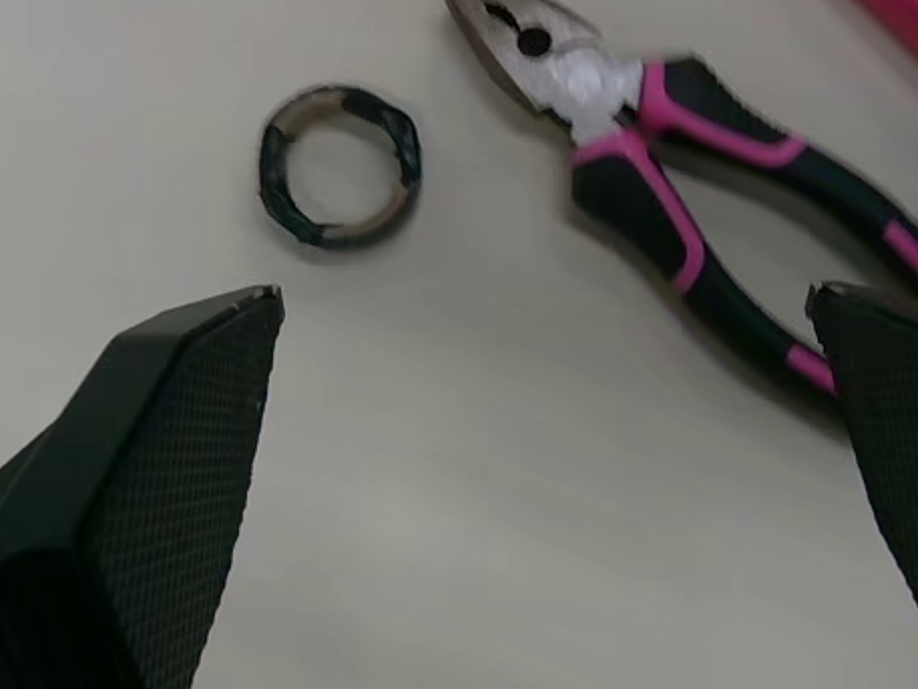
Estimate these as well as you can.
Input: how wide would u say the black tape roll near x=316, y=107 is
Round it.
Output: 4 centimetres
